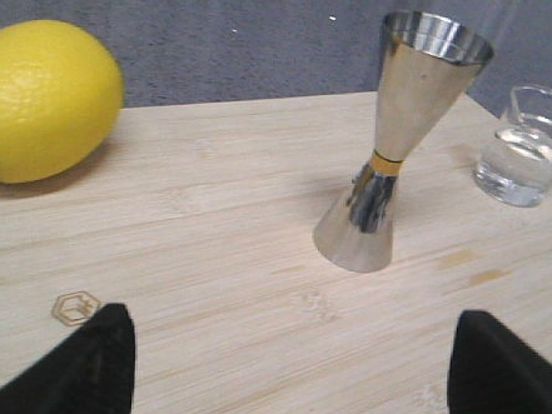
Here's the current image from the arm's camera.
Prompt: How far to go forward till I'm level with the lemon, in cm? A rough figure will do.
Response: 16

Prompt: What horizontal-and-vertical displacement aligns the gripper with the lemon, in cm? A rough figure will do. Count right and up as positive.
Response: (-11, +1)

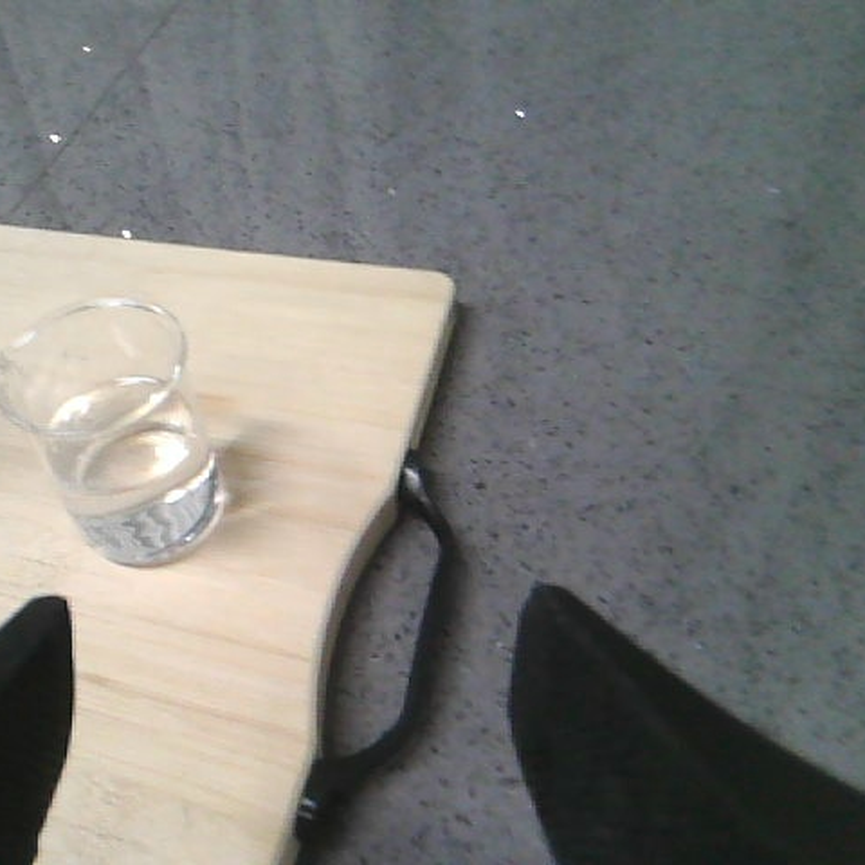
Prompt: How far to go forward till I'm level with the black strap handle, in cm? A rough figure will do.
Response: 6

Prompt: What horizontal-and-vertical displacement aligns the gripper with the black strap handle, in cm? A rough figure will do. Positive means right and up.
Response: (+1, -8)

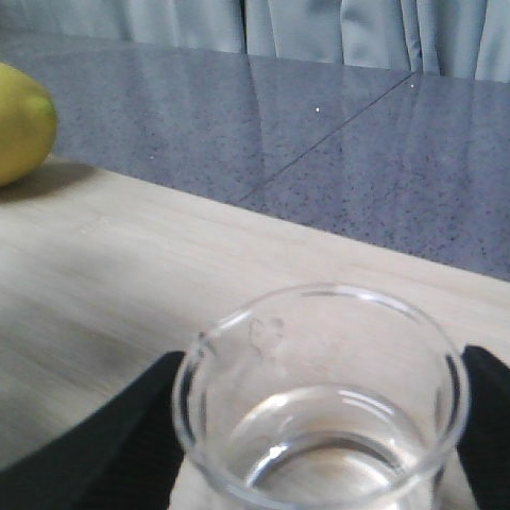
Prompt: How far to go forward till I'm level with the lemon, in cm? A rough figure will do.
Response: 17

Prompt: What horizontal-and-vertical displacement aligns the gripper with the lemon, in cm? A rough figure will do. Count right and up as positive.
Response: (-15, +4)

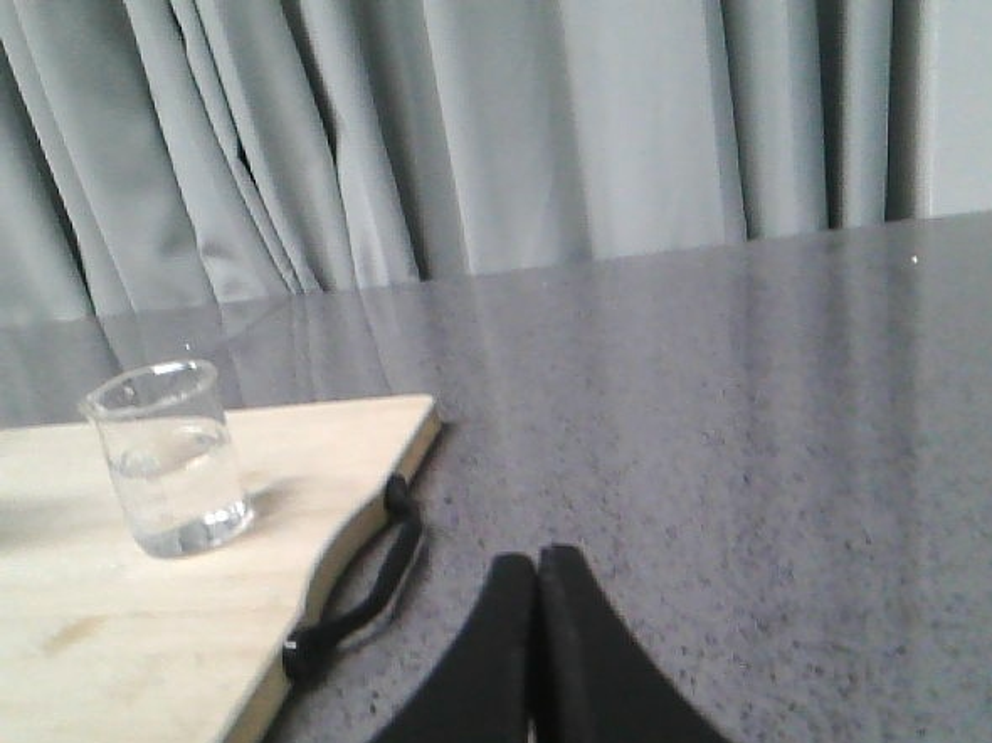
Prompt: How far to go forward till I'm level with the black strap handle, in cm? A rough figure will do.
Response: 11

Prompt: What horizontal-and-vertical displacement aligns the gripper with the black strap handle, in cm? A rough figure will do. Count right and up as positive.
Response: (-7, -9)

